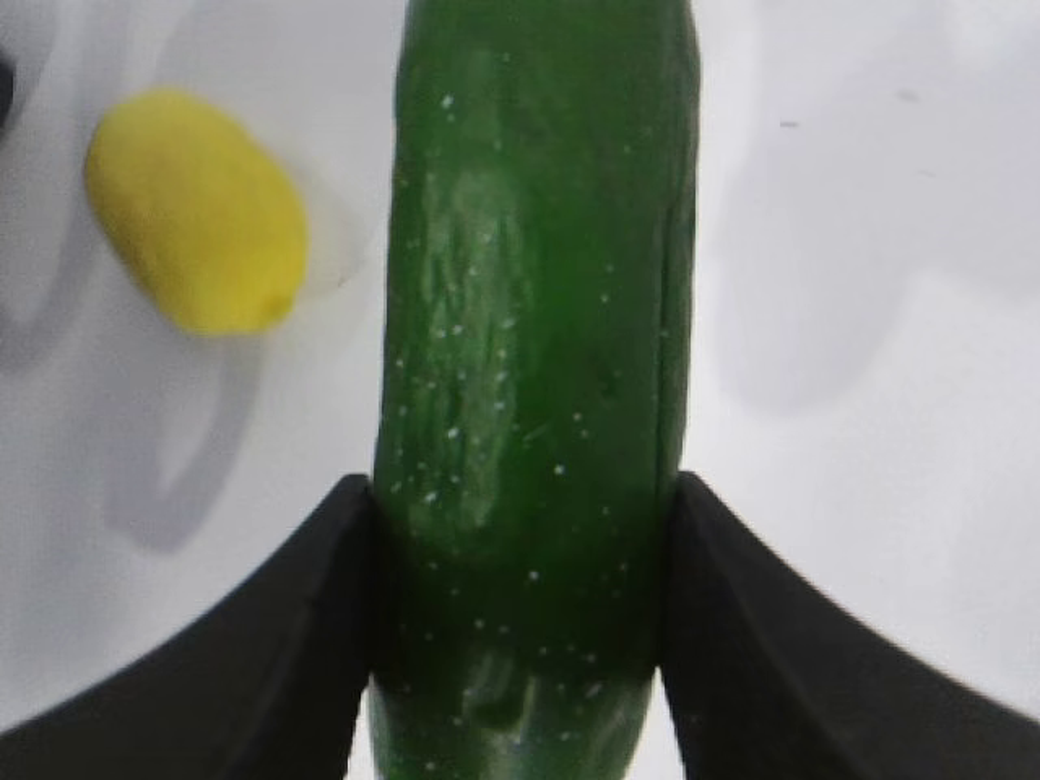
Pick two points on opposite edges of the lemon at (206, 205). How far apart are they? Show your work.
True span ≈ 5.1 cm
Opposite edges: (128, 268), (269, 155)
Span in the image = √((269 − 128)² + (268 − 155)²) = 181 px
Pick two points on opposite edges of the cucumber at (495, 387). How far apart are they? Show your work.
True span ≈ 4.2 cm
Opposite edges: (384, 381), (684, 398)
Span in the image = √((684 − 384)² + (398 − 381)²) = 300 px
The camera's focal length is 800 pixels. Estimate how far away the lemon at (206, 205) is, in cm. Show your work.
Distance = focal length × true span / span in the image = 800 × 5.1 / 181 = 22.5 cm
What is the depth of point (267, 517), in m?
0.246
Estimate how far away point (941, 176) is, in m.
0.235
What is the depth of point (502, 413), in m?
0.097
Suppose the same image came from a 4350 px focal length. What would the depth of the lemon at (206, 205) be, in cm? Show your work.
Distance = focal length × true span / span in the image = 4350 × 5.1 / 181 = 122.6 cm
